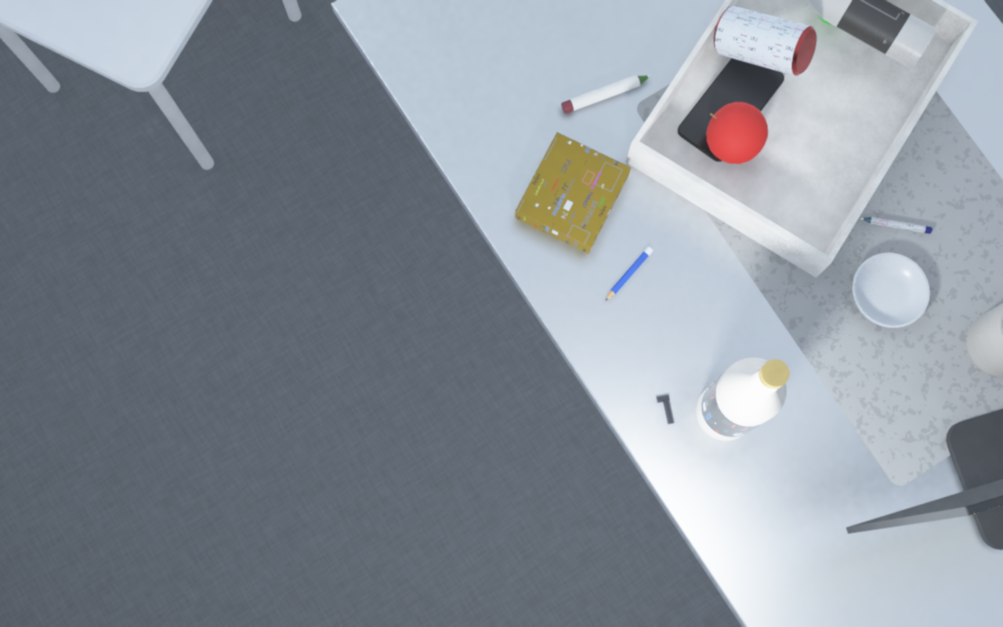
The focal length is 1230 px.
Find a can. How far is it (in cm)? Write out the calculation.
Pixel: (765, 40)
Edges: (716, 26), (813, 53)
Size in pixels = sqrt((813 - 716)^2 + (53 - 26)^2) = 101 px
Real size ≈ 13.2 cm
Distance = focal length * real size / size in pixels = 1230 * 13.2 / 101 = 160.8 cm
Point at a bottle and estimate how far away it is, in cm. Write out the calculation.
Pixel: (743, 397)
Edges: (726, 370), (762, 423)
Size in pixels = sqrt((762 - 726)^2 + (423 - 370)^2) = 64 px
Real size ≈ 7.2 cm
Distance = focal length * real size / size in pixels = 1230 * 7.2 / 64 = 138.4 cm
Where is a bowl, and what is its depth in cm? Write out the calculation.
Pixel: (891, 290)
Edges: (852, 290), (928, 290)
Size in pixels = 928 - 852 = 76 px
Real size ≈ 9.9 cm
Distance = focal length * real size / size in pixels = 1230 * 9.9 / 76 = 160.2 cm
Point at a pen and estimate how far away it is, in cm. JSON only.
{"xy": [898, 224], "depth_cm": 166.2}
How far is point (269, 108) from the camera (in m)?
2.638
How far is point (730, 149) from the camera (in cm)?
161.6
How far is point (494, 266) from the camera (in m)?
2.564
